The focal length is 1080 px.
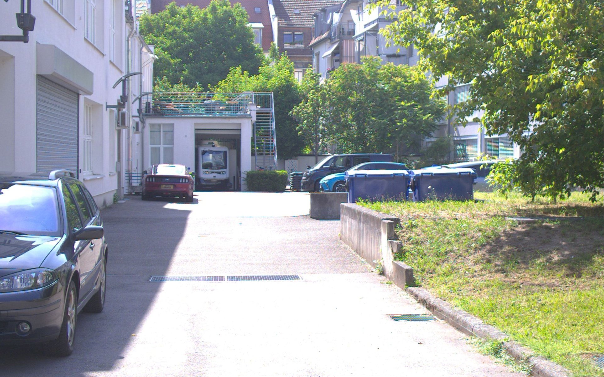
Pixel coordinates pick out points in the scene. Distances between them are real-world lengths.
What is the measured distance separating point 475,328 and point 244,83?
2363 inches

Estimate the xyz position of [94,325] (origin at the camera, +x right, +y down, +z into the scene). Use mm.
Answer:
(-1958, 1337, 10290)

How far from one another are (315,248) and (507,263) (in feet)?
19.9

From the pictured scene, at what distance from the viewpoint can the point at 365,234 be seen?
59.9 ft

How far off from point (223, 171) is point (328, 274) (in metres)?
43.2

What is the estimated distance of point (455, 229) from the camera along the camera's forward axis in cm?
1491

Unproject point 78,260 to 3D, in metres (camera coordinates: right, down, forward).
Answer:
(-1.76, 0.60, 8.57)

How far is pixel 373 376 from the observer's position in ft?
26.1

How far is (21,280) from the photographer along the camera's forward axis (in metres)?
7.91

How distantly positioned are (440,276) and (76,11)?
611 inches

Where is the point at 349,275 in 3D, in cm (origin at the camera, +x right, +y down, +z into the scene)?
(70, 127, 1521)

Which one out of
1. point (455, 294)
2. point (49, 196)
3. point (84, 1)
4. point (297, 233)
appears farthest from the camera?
point (84, 1)

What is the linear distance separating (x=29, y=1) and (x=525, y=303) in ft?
37.6

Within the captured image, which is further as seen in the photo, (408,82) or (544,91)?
(408,82)

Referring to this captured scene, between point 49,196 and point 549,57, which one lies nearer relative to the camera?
point 49,196

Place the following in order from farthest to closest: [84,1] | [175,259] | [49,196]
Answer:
1. [84,1]
2. [175,259]
3. [49,196]

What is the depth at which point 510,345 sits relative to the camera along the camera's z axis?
8.81 m

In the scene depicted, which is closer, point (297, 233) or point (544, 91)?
point (544, 91)

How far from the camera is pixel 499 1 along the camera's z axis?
15086 mm

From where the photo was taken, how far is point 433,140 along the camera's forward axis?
68833 millimetres

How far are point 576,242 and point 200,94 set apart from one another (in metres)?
63.2

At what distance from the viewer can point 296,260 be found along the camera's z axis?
56.3ft

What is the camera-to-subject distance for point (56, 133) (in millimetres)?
22038
